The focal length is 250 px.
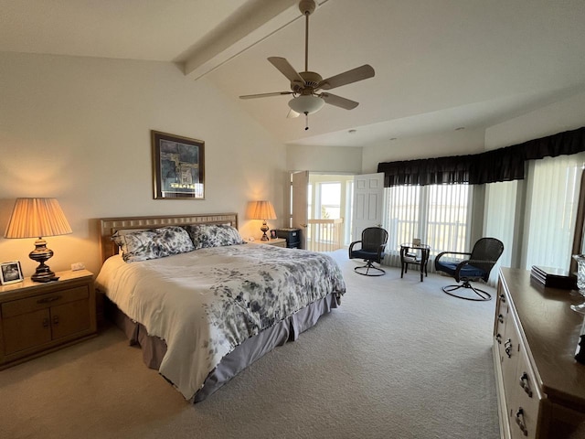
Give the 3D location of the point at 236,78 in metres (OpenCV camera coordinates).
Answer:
(-0.84, -2.12, 3.82)

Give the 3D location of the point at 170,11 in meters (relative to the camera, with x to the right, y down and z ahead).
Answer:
(-1.11, -1.89, 2.31)

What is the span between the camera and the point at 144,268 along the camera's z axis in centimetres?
247

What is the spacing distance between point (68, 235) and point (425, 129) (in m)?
5.32

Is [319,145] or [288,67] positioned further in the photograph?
[319,145]

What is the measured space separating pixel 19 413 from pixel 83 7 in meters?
2.99

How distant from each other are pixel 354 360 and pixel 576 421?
5.20 feet

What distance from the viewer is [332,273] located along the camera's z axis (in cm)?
305

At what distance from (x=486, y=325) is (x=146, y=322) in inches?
137

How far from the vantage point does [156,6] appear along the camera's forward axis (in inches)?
87.2

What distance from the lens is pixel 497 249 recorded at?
144 inches

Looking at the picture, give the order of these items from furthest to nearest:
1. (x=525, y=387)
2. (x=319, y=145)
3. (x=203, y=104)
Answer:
1. (x=319, y=145)
2. (x=203, y=104)
3. (x=525, y=387)

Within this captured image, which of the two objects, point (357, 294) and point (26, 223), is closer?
point (26, 223)

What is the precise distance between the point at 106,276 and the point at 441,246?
528cm

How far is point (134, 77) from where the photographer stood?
127 inches

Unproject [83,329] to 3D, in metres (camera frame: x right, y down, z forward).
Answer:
(-2.04, 1.08, 2.49)

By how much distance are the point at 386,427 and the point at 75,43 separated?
4193 millimetres

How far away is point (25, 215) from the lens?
2.23 metres

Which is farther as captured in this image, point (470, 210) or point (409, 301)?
point (470, 210)

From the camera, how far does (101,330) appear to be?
2711mm

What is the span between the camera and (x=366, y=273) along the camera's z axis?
4.94m

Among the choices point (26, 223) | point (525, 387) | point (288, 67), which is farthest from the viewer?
point (26, 223)

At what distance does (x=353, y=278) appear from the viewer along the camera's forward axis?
4.62m
